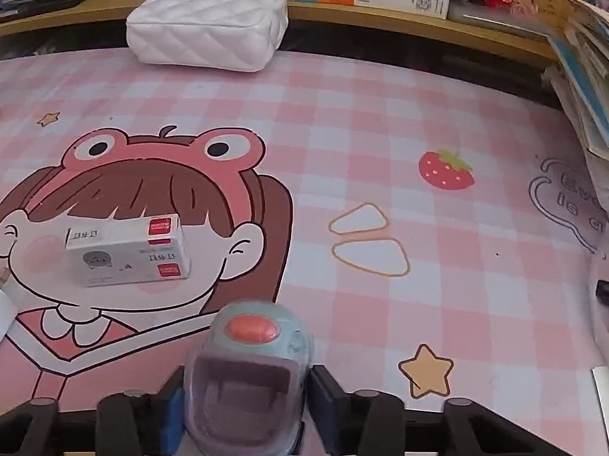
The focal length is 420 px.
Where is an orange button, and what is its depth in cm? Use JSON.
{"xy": [252, 330], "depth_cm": 12.3}
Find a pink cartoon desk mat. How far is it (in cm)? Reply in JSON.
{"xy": [348, 137], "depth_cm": 25.8}
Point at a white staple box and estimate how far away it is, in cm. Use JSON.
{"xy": [128, 250], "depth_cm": 18.3}
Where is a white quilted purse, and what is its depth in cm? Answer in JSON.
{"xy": [206, 30], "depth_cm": 27.6}
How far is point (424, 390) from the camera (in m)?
0.16
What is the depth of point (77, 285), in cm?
20.3
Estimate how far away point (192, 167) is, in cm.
24.9
